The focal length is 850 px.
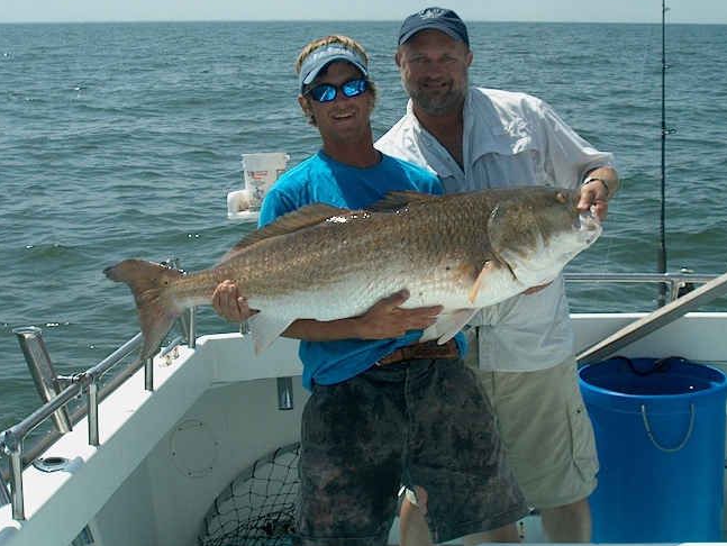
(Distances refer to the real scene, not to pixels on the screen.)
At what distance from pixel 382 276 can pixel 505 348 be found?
2.70 feet

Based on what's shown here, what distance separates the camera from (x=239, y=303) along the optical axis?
2.97 meters

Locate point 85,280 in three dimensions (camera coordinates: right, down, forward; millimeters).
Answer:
(-3374, 89, 10330)

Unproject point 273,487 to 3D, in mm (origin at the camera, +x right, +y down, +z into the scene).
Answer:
(-469, 1117, 4432)

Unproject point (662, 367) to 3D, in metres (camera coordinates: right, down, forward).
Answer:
(1.43, 0.45, 4.07)

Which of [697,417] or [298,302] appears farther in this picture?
[697,417]

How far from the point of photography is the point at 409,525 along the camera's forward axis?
3.41m

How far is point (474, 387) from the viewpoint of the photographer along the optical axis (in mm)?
3122

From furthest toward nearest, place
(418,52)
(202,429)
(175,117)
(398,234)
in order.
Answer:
(175,117) > (202,429) > (418,52) > (398,234)

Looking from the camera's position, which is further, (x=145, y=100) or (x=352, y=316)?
(x=145, y=100)

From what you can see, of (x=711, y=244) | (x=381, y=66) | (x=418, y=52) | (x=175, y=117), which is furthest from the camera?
(x=381, y=66)

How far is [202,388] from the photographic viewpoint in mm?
4073

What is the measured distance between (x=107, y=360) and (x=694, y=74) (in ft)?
105

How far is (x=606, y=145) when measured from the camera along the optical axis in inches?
616

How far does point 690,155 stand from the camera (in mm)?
15947

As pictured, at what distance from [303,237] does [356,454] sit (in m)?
0.78

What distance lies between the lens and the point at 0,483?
103 inches

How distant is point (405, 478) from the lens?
314 centimetres

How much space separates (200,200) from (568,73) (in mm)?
20772

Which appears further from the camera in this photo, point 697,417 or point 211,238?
point 211,238

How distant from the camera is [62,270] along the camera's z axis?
35.2ft

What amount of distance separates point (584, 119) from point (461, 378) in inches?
644

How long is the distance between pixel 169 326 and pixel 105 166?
45.4 ft
